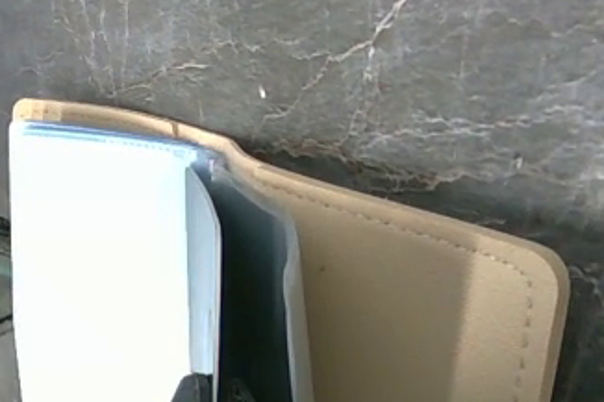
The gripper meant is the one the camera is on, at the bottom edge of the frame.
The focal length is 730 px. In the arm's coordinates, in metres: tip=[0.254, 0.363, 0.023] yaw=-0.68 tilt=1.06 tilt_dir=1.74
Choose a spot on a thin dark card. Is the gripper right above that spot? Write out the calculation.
Thin dark card: pixel (256, 297)
Going straight down, the gripper lands at: (267, 378)
Gap right in the picture ≈ 0.003 m
Gap up in the picture ≈ 0.019 m
Picture right, in the arm's axes = (cos(yaw), sin(yaw)) = (cos(-0.68), sin(-0.68)) = (0.778, -0.629)
Picture up, in the arm's axes = (-sin(yaw), cos(yaw)) = (0.629, 0.778)
Move = gap right * picture right + gap up * picture up = 0.003 * (0.778, -0.629) + 0.019 * (0.629, 0.778) = (0.014, 0.013) m
Target = tip + move = (0.254, 0.363) + (0.014, 0.013) = (0.268, 0.376) m
Length of the move = sqrt(0.014^2 + 0.013^2) = 0.019 m
Lined up (within 0.02 m)? 0.019 < 0.02, so yes
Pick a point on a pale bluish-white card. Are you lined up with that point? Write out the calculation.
Pale bluish-white card: pixel (99, 288)
Going straight down, the gripper lands at: (267, 378)
Gap right in the picture ≈ -0.053 m
Gap up in the picture ≈ 0.011 m
Picture right, in the arm's axes = (cos(yaw), sin(yaw)) = (cos(-0.68), sin(-0.68)) = (0.778, -0.629)
Picture up, in the arm's axes = (-sin(yaw), cos(yaw)) = (0.629, 0.778)
Move = gap right * picture right + gap up * picture up = -0.053 * (0.778, -0.629) + 0.011 * (0.629, 0.778) = (-0.034, 0.042) m
Target = tip + move = (0.254, 0.363) + (-0.034, 0.042) = (0.220, 0.405) m
Length of the move = sqrt((-0.034)^2 + 0.042^2) = 0.054 m
Lined up (within 0.02 m)? 0.054 >= 0.02, so no
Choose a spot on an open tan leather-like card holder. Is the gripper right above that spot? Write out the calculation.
Open tan leather-like card holder: pixel (432, 362)
Going straight down, the gripper lands at: (267, 378)
Gap right in the picture ≈ 0.044 m
Gap up in the picture ≈ 0.016 m
Picture right, in the arm's axes = (cos(yaw), sin(yaw)) = (cos(-0.68), sin(-0.68)) = (0.778, -0.629)
Picture up, in the arm's axes = (-sin(yaw), cos(yaw)) = (0.629, 0.778)
Move = gap right * picture right + gap up * picture up = 0.044 * (0.778, -0.629) + 0.016 * (0.629, 0.778) = (0.044, -0.015) m
Target = tip + move = (0.254, 0.363) + (0.044, -0.015) = (0.298, 0.348) m
Length of the move = sqrt(0.044^2 + (-0.015)^2) = 0.046 m
Lined up (within 0.02 m)? 0.046 >= 0.02, so no
